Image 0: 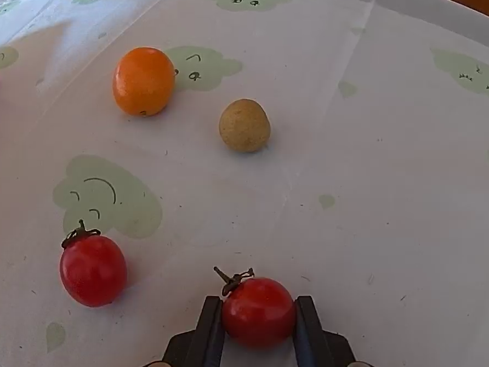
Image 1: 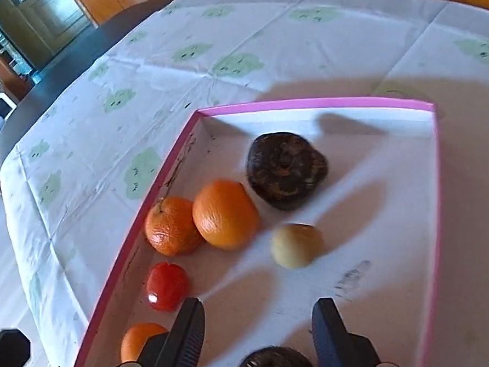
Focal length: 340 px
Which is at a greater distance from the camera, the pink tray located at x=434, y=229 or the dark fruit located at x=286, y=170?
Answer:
The dark fruit.
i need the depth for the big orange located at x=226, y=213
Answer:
0.195 m.
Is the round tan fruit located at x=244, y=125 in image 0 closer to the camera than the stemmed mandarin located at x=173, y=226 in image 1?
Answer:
Yep.
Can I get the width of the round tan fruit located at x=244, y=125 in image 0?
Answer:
0.024 m.
